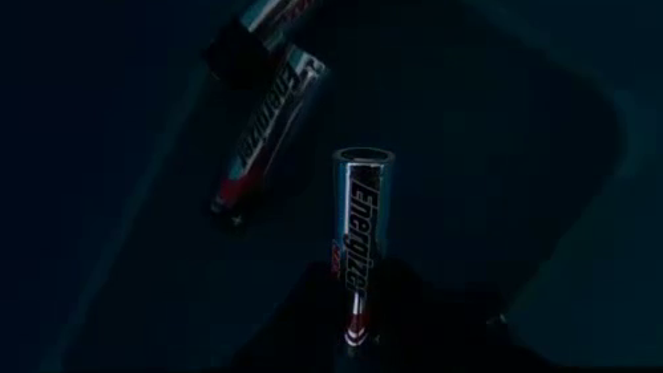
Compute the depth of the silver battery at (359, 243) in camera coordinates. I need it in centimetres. 9.9 centimetres
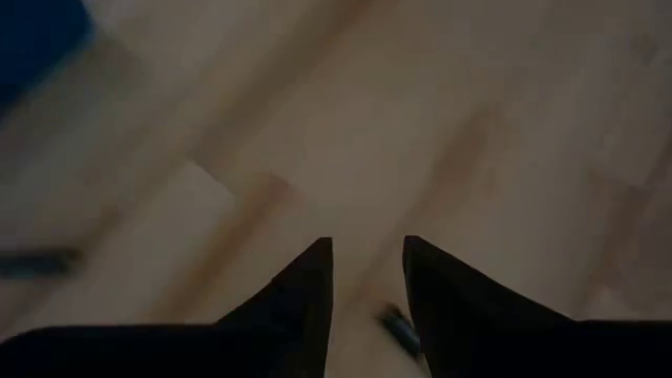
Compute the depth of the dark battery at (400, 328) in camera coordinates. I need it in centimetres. 21.1 centimetres
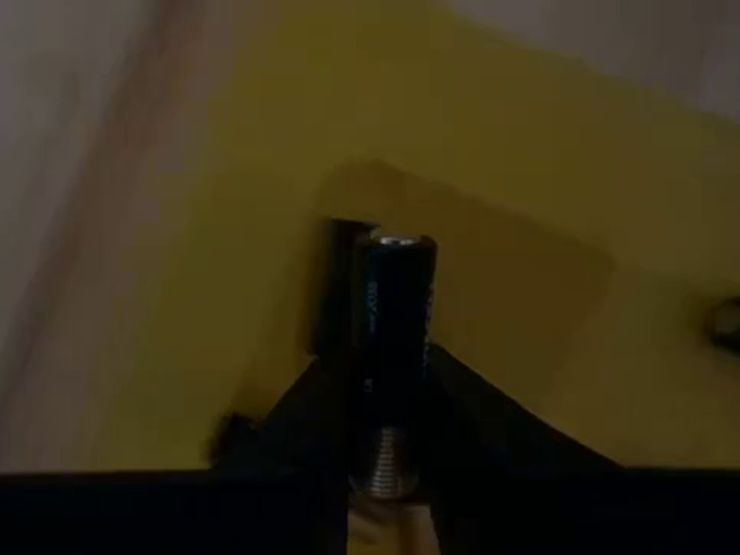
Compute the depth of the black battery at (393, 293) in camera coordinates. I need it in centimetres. 8.1 centimetres
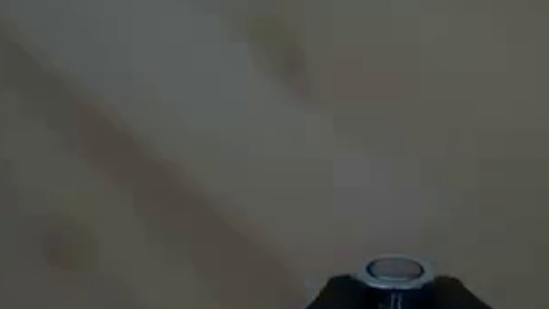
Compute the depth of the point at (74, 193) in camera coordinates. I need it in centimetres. 19.6 centimetres
